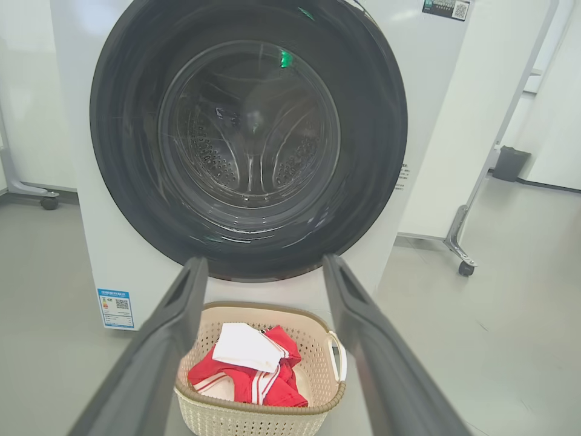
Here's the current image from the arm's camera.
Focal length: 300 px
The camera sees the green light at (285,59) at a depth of 0.45 m.
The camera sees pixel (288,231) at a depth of 0.54 m.
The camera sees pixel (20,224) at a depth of 0.78 m.
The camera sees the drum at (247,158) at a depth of 0.55 m.
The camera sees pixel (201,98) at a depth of 0.50 m.
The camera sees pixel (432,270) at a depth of 1.16 m.
